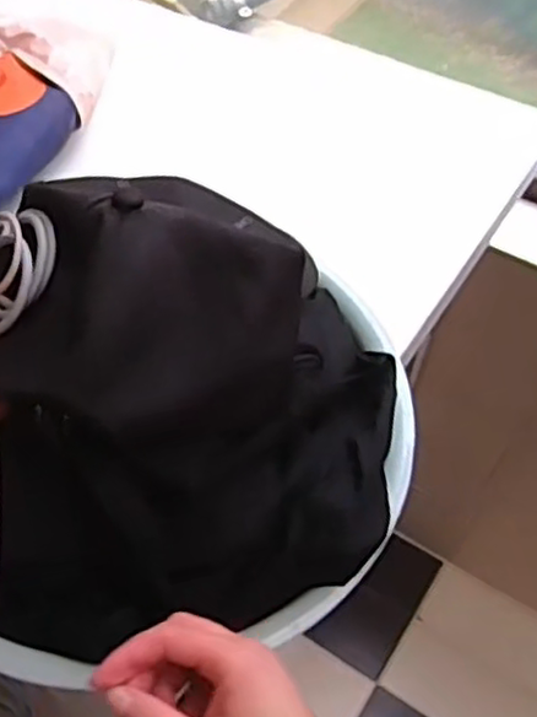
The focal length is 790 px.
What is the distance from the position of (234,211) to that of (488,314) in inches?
30.29

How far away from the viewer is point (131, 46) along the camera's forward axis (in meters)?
1.09

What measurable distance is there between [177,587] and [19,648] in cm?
10.2

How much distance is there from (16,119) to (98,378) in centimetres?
55.3

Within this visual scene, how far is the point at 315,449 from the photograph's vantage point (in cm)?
48.4

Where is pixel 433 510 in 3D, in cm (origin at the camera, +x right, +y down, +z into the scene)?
(30.8, 29.5, 155.2)

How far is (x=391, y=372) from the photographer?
566 millimetres

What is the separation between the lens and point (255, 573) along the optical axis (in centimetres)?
43.5

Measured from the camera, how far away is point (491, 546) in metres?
1.55

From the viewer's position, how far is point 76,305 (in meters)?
0.40

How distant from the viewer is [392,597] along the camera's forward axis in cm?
159.2

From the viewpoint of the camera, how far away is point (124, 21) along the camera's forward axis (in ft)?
3.57

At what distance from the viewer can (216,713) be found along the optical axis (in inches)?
14.66

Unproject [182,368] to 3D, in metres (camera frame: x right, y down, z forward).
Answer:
(-0.046, 0.006, 0.408)

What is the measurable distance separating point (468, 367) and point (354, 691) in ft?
2.14

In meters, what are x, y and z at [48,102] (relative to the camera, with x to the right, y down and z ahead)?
(-0.244, -0.278, 0.867)
